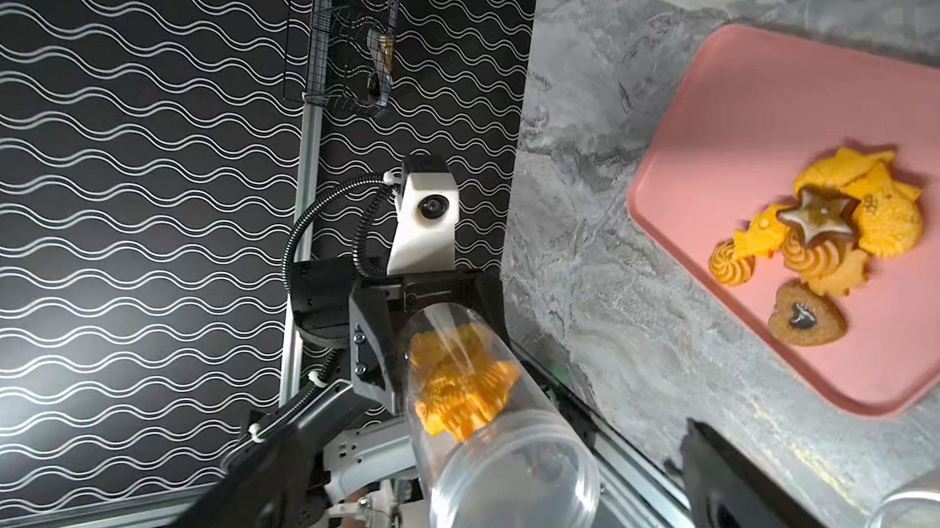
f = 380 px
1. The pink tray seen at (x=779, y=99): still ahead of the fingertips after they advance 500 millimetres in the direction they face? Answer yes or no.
No.
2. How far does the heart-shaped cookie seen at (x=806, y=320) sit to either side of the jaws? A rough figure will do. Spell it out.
Right: two hundred fifty millimetres.
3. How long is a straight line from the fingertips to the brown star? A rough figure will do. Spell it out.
Three hundred thirteen millimetres.
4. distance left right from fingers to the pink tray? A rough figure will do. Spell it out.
Right: two hundred fifty-six millimetres.
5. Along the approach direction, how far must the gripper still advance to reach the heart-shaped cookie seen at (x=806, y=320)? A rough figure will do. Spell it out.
One hundred eighty-eight millimetres.
